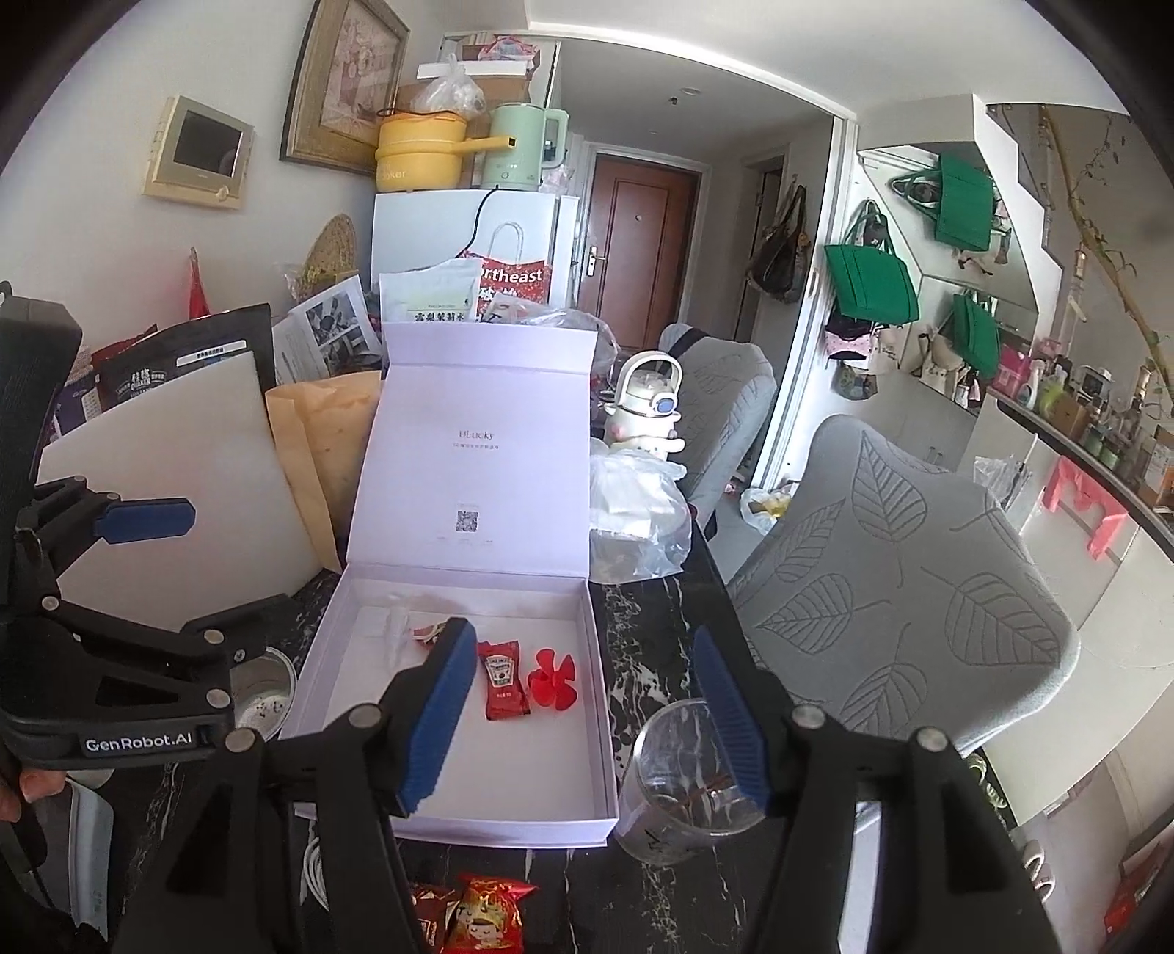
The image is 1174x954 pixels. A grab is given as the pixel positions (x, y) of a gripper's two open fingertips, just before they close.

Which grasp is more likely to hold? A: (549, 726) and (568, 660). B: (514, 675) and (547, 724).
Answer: B

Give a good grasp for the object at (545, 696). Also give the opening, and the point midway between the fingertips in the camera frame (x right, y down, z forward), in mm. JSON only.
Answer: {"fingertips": [[532, 649], [541, 739]], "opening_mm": 89, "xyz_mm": [-39, 149, 343]}

